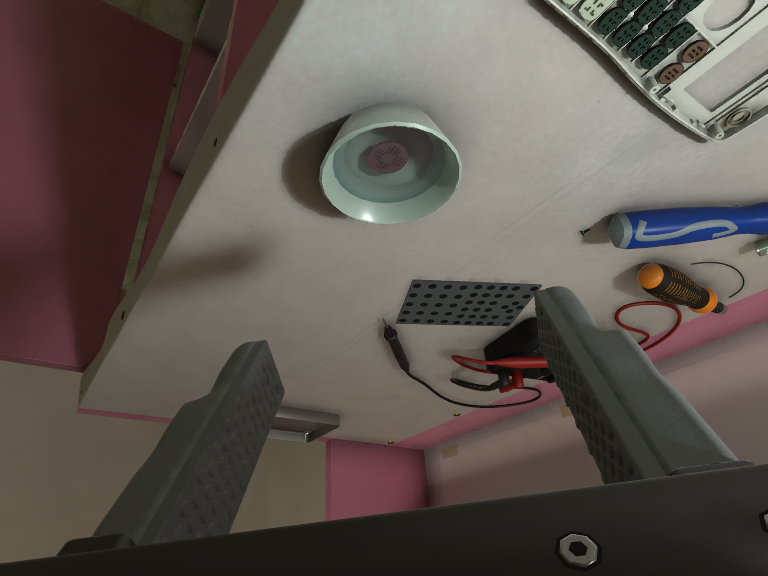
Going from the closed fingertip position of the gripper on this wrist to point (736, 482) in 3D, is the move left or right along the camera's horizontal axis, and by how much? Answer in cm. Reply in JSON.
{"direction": "right", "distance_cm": 3.4}

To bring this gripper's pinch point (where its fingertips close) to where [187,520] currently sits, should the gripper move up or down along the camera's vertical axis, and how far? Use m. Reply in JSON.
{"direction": "down", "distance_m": 0.028}

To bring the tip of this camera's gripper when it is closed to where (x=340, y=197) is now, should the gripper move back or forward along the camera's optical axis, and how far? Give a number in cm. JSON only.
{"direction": "forward", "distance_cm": 8.6}

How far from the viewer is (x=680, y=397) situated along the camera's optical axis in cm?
8.9

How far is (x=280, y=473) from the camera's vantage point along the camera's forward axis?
1173 millimetres

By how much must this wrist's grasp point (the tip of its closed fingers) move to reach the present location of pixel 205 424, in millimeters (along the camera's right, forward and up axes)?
(-47, -36, -15)

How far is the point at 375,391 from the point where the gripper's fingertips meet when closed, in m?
0.378

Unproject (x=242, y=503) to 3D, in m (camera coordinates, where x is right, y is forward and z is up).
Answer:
(-0.372, 1.308, -0.567)

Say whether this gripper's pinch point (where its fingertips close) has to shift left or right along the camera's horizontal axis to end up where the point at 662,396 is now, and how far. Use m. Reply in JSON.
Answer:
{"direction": "right", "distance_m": 0.045}

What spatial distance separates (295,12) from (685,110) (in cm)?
17.6

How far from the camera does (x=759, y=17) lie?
0.190m

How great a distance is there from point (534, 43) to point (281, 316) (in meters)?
0.250

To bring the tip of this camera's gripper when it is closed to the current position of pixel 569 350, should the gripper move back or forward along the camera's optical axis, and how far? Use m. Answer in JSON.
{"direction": "back", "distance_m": 0.041}

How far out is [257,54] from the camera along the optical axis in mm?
211

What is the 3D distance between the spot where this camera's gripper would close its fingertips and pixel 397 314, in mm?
227

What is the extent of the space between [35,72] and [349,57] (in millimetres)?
633

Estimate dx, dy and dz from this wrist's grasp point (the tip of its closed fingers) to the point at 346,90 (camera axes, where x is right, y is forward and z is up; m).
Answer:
(-0.021, 0.057, 0.100)

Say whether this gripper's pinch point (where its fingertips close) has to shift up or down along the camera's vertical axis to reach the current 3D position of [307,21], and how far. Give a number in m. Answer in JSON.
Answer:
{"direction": "up", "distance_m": 0.114}

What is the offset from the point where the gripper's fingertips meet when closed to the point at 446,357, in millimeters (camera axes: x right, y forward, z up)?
(52, 303, -46)

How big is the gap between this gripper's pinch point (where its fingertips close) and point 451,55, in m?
0.121
